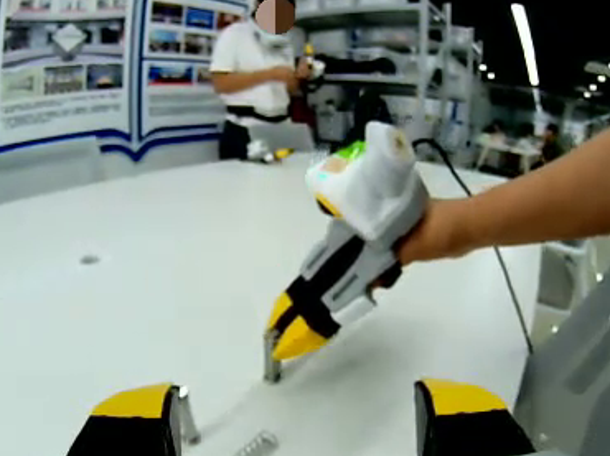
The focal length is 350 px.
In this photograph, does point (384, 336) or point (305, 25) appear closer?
point (384, 336)

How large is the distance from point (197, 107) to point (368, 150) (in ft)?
8.552

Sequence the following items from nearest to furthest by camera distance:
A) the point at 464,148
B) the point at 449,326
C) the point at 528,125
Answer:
the point at 449,326
the point at 464,148
the point at 528,125

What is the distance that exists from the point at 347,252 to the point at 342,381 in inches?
5.00

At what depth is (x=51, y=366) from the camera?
0.270 m

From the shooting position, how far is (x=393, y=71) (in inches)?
90.28

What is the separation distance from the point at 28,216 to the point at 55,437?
69.3cm

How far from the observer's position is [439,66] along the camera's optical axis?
8.797 ft

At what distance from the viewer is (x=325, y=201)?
0.819 feet

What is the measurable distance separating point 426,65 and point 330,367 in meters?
2.281

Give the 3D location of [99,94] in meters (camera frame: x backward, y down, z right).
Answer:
(-1.864, -0.867, -1.325)

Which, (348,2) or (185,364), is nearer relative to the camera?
(185,364)

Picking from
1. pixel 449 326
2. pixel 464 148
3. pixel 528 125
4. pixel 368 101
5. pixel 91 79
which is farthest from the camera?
pixel 528 125

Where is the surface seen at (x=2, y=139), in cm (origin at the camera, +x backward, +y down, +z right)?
(-141.0, -51.3, -174.9)

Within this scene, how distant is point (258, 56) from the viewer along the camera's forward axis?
1.592 m

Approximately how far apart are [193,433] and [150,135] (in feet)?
7.984

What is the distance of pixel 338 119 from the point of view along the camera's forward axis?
8.737 ft

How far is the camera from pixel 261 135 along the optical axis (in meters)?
1.645

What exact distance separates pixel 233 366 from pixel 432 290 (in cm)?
30.8

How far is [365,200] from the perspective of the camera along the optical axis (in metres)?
0.234

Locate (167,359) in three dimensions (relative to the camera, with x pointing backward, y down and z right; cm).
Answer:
(-31.8, 13.5, -13.9)

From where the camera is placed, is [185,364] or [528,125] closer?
[185,364]

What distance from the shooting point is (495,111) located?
15.220ft
